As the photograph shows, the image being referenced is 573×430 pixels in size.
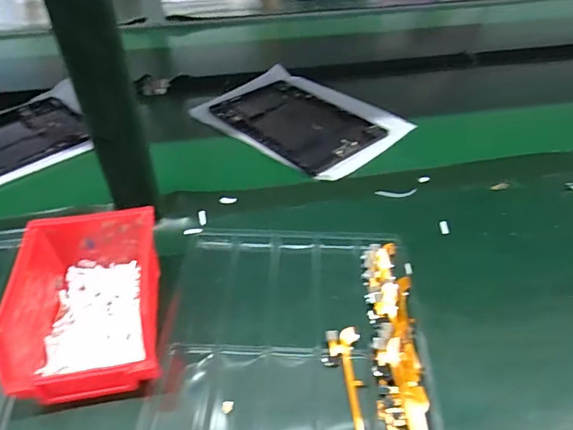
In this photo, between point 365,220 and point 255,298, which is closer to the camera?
point 255,298

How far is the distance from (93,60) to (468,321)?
400 mm

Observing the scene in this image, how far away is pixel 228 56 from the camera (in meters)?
1.197

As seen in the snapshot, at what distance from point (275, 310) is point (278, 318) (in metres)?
0.010

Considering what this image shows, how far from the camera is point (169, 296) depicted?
0.408 metres

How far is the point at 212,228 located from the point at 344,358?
0.204 m

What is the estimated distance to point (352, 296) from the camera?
1.337 ft

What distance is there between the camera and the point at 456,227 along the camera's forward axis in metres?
0.484

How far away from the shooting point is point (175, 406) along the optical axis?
1.108 ft

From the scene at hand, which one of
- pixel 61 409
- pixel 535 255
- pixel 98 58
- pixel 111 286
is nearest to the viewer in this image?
pixel 61 409

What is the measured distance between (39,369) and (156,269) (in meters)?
0.126

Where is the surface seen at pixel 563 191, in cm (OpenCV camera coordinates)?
(33.7, -2.8, 53.4)

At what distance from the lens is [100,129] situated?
403mm

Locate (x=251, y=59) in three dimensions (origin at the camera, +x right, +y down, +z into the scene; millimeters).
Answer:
(-98, -435, 1226)

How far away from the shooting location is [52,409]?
1.096 feet

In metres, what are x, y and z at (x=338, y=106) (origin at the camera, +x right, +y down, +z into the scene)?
(0.083, -0.173, 0.700)

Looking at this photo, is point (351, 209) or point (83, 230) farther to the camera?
point (351, 209)

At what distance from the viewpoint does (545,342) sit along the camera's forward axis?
38.2cm

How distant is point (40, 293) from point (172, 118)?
49.1 cm

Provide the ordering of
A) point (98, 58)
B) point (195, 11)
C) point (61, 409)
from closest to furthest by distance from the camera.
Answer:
point (61, 409)
point (98, 58)
point (195, 11)

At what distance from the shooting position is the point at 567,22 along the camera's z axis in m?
1.539

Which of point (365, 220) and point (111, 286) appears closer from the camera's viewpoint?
point (111, 286)

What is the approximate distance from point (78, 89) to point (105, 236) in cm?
13.0
